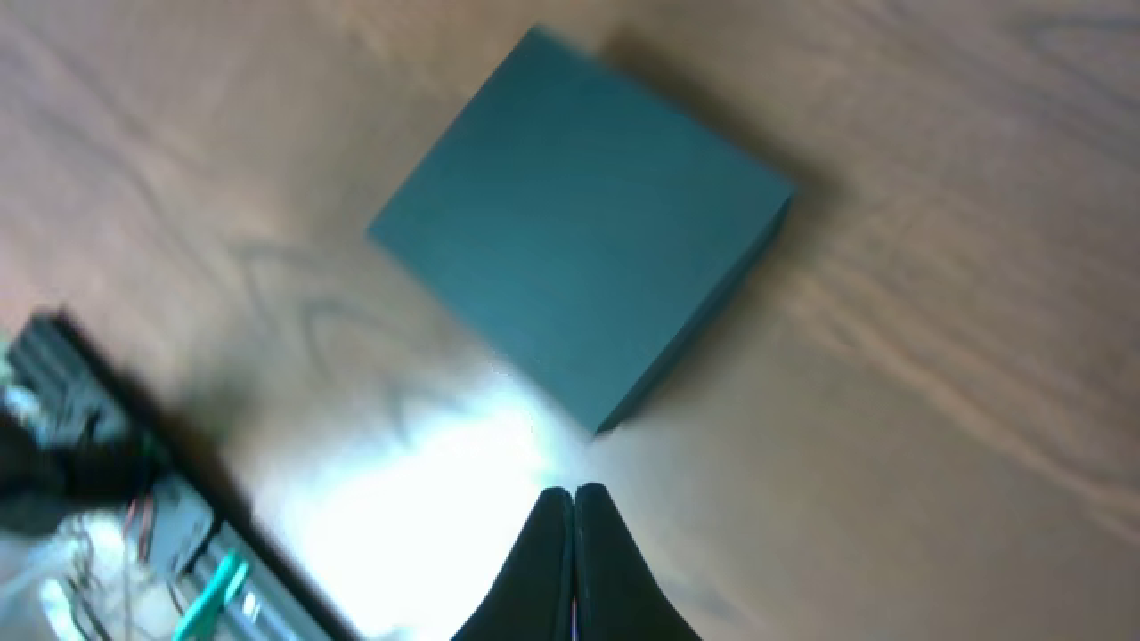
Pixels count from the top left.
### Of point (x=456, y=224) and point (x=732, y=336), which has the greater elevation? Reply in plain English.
Point (x=456, y=224) is higher.

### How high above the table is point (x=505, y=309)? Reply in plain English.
It's 9.0cm up.

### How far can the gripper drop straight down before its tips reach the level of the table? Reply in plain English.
The tips are 32.0cm up.

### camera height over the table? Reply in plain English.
It's 41.6cm up.

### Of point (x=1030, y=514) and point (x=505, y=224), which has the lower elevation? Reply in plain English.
It's point (x=1030, y=514).

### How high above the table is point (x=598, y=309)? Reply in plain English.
It's 9.0cm up.

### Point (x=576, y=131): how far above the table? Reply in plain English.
Its height is 8.7cm.

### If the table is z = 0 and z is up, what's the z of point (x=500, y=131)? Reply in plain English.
It's 8.8cm up.

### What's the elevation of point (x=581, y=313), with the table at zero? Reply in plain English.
It's 9.0cm up.

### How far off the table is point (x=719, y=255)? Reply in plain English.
Its height is 8.8cm.

